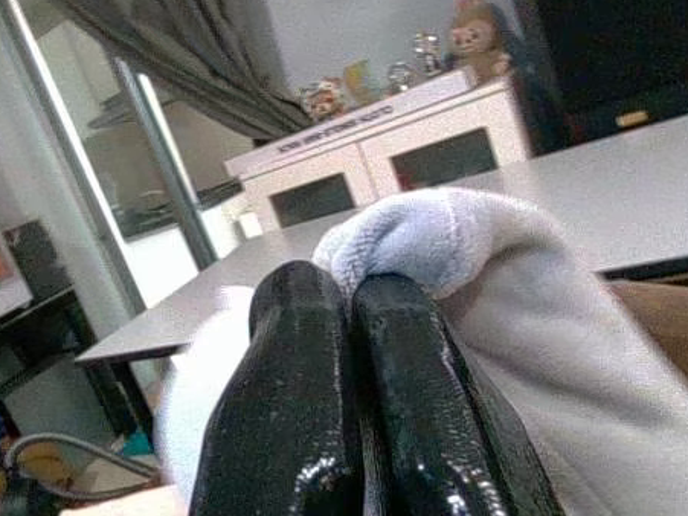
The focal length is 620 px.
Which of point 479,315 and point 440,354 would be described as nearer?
point 440,354

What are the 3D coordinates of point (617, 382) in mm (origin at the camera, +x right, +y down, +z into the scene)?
(47, 21, 110)

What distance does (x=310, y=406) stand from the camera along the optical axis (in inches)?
2.48

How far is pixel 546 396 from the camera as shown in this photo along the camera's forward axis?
0.363ft

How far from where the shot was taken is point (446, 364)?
0.231 feet

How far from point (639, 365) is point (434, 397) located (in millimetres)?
62

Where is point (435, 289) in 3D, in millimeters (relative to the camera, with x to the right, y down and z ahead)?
(14, 5, 95)

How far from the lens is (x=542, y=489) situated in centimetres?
6.4

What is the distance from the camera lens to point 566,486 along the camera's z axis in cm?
10.6

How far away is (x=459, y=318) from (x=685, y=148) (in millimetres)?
992

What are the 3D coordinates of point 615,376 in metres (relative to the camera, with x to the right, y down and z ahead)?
(0.047, 0.020, 0.110)

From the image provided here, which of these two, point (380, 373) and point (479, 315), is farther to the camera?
point (479, 315)

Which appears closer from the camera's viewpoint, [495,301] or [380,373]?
[380,373]

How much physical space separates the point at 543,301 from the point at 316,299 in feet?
0.17

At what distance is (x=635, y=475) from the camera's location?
4.15 inches

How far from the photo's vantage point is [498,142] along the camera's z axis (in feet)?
4.08

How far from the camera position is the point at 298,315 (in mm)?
76

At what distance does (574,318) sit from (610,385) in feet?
0.04

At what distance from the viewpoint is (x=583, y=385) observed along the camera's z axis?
0.362 ft

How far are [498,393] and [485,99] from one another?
4.019ft
